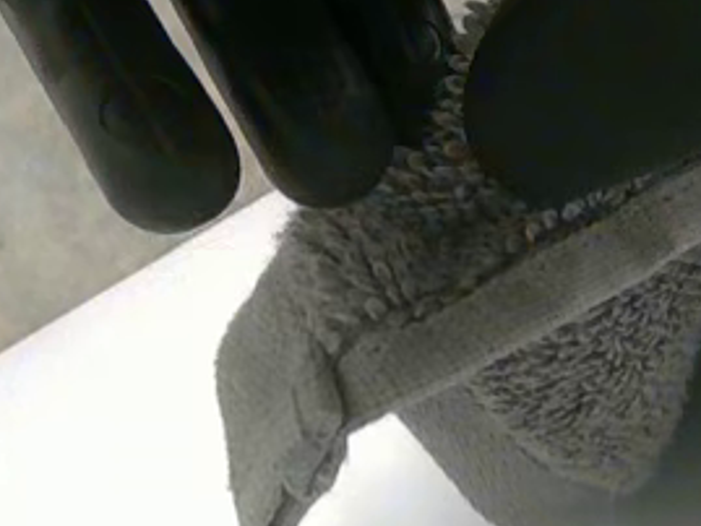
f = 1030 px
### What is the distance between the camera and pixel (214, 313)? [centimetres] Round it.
It's about 47 centimetres away.

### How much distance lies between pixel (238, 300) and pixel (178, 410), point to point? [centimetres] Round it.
Roughly 9 centimetres in a straight line.

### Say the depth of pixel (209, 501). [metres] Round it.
I'd say 0.31 metres.

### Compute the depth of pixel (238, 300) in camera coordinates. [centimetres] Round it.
The camera is 47 centimetres from pixel (238, 300).

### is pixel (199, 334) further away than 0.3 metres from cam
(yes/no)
yes

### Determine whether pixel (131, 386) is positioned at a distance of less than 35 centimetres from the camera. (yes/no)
no

